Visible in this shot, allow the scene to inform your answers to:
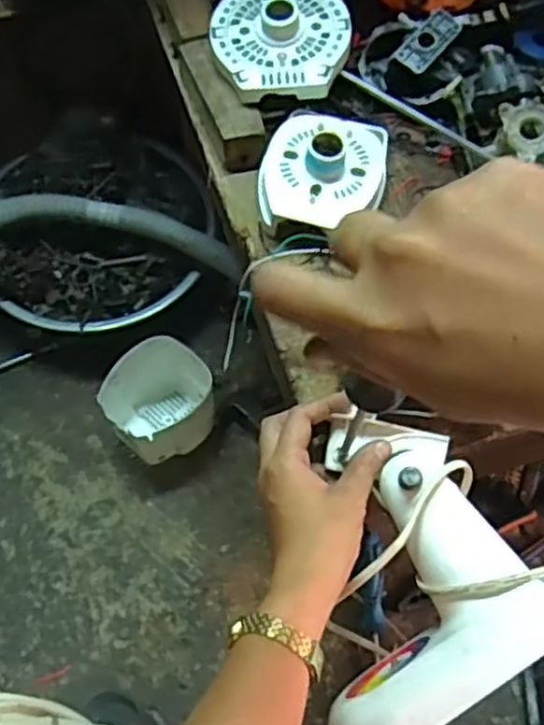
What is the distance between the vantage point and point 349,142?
62.8 cm

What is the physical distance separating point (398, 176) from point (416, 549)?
1.110ft

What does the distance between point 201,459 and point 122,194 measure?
331mm

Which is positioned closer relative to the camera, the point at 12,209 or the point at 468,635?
the point at 468,635

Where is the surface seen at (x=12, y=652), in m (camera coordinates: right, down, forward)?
(-0.272, 0.304, 0.765)

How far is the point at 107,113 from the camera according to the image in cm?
100.7

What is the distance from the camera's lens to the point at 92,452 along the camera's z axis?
34.78 inches

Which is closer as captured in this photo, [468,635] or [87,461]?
[468,635]

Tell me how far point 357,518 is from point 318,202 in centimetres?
26.9

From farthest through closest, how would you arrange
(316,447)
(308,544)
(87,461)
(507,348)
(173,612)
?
(87,461), (173,612), (316,447), (308,544), (507,348)

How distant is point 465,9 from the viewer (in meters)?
0.714

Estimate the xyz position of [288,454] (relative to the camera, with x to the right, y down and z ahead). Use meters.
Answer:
(0.010, 0.059, 0.475)

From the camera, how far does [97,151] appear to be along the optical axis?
878 mm

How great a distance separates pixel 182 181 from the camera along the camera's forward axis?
3.028 feet

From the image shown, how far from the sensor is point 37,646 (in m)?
0.769

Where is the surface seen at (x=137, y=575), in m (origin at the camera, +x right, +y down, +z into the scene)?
(-0.148, 0.236, 0.810)

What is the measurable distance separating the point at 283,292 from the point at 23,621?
667 mm

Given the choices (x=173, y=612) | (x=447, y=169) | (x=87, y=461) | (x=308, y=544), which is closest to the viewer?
(x=308, y=544)

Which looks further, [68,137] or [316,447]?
[68,137]

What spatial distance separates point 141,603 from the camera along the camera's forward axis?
2.610 feet

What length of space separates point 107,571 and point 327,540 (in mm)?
440

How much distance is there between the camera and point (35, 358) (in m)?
0.934

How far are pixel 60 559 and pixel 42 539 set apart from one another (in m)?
0.031
